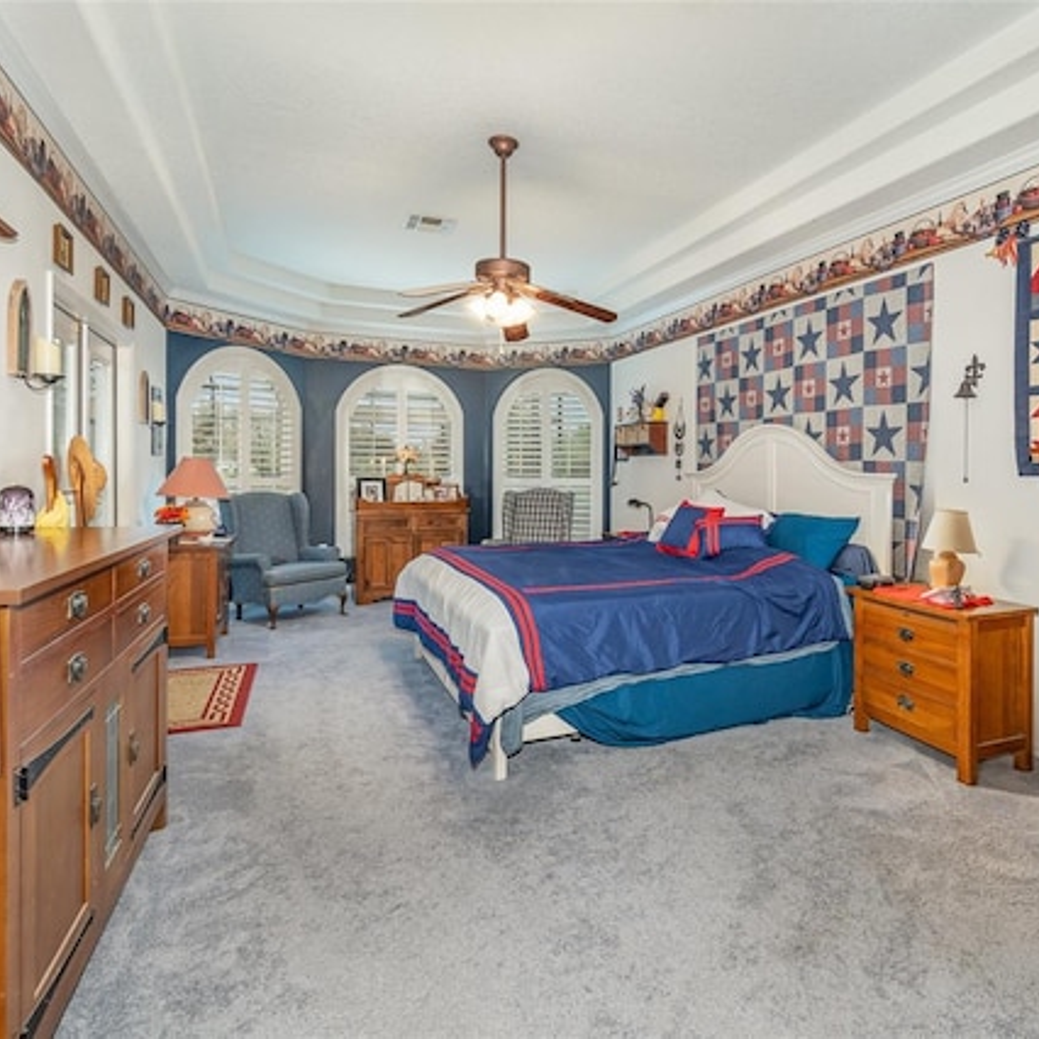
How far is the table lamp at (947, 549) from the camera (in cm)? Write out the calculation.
Opposite edges: (950, 508), (950, 588)
True span ≈ 34.5 cm
Apparent span = 588 - 508 = 80 px
Focal length ≈ 760 px
Depth = focal length · true span / apparent span = 760 · 34.5 / 80 = 327.8 cm
